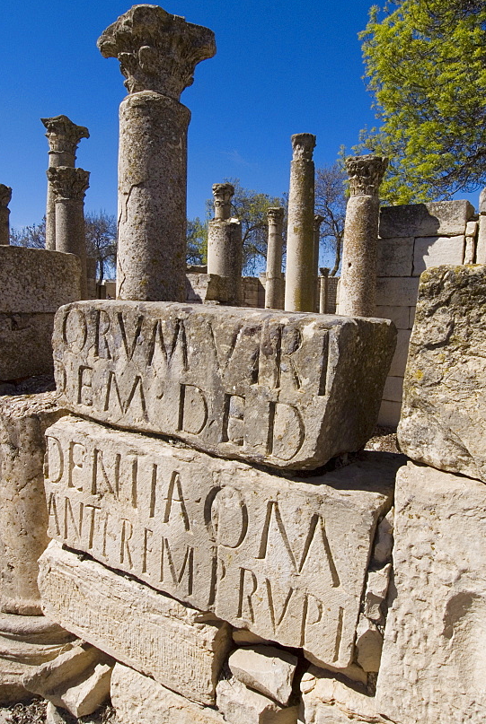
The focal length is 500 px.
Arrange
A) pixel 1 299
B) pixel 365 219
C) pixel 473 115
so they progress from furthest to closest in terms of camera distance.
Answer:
1. pixel 473 115
2. pixel 365 219
3. pixel 1 299

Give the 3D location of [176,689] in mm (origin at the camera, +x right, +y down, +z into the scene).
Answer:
(-284, 1408, 2222)

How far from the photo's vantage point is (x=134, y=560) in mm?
2360

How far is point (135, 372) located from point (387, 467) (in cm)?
117

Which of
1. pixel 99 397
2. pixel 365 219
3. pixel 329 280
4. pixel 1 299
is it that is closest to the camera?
pixel 99 397

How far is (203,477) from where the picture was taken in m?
2.08

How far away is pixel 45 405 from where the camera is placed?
9.29 feet

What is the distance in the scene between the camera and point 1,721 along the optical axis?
2647 millimetres

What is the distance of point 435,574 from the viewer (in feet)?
5.08

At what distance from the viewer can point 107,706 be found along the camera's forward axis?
2562mm

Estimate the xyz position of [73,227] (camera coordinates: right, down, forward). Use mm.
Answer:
(-3520, -2809, 10446)

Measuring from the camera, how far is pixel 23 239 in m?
31.0

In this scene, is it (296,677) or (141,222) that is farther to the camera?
(141,222)

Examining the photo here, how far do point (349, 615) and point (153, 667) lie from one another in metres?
1.07

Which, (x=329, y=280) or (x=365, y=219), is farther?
(x=329, y=280)

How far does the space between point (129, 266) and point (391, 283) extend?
444 cm

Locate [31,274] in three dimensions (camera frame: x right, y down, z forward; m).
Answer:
(-1.36, -0.57, 3.26)

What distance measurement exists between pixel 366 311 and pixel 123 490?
5.19 metres

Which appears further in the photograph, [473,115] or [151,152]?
[473,115]

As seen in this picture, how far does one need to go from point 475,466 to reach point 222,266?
11157 millimetres

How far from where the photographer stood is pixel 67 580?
265 centimetres

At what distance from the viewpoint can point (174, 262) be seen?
335 centimetres

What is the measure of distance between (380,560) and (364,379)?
0.63m
